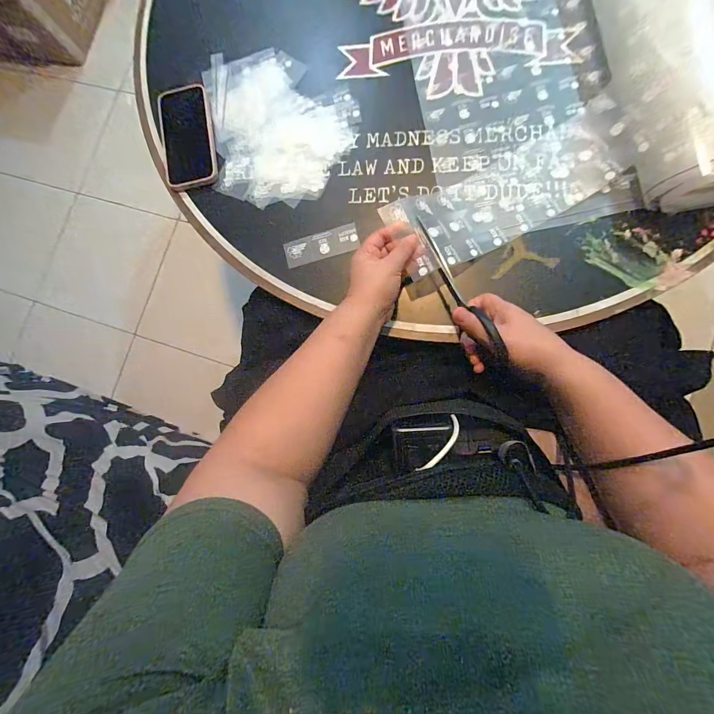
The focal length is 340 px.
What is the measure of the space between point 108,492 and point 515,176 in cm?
101.8

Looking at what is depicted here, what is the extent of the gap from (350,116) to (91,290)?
1.466 metres

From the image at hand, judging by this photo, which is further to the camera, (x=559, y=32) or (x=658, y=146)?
(x=559, y=32)

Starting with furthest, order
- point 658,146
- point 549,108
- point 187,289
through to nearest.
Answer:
point 187,289 > point 549,108 > point 658,146

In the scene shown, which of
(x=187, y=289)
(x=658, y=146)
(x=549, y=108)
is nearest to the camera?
(x=658, y=146)

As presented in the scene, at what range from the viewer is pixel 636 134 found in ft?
1.311

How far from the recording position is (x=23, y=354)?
128.7 cm

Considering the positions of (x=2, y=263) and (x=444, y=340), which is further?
(x=2, y=263)

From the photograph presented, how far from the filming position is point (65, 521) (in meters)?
0.802

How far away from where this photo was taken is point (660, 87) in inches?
15.01

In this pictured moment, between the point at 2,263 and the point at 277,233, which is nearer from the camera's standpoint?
the point at 277,233

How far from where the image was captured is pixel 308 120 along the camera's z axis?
0.490 meters

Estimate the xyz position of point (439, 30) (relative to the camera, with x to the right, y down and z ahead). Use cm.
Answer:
(11.7, -46.3, 48.5)

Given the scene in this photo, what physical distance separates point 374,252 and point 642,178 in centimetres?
32.9

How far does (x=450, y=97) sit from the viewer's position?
47.1 cm

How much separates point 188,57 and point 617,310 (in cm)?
71.2

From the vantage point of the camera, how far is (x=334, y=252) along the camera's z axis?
1.540ft

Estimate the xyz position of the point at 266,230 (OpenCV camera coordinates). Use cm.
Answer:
(-12.7, -17.9, 48.1)

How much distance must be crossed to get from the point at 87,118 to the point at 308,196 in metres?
1.495

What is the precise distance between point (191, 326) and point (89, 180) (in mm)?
762

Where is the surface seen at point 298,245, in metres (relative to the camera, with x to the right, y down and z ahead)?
(-0.081, -0.154, 0.474)

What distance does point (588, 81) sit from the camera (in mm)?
450

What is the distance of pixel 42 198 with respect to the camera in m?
1.384
